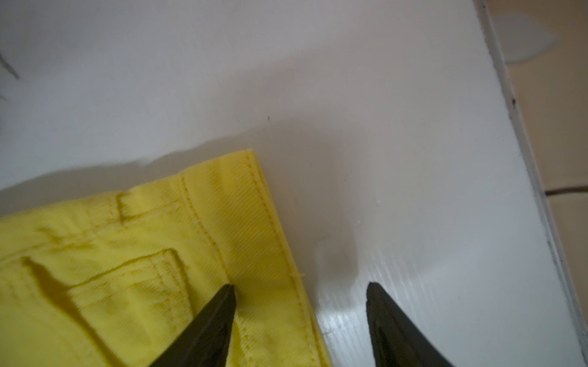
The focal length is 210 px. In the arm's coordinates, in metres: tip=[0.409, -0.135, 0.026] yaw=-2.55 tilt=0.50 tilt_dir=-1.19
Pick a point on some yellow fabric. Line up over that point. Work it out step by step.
Yellow fabric: at (115, 264)
Where the gripper would land: (297, 293)
Offset right in the image ≈ -0.082 m
Offset up in the image ≈ 0.016 m
Image right, in the arm's axes = (cos(yaw), sin(yaw)) = (cos(-2.55), sin(-2.55)) = (-0.830, -0.558)
Image up, in the arm's axes = (-sin(yaw), cos(yaw)) = (0.558, -0.830)
Move = offset right × image right + offset up × image up = -0.082 × (-0.830, -0.558) + 0.016 × (0.558, -0.830) = (0.077, 0.032) m
New position = tip + move = (0.409, -0.135) + (0.077, 0.032) = (0.486, -0.103) m
Length of the move = √(0.077² + 0.032²) = 0.083 m
Already lined up (within 0.02 m)? 0.083 ≥ 0.02, so no
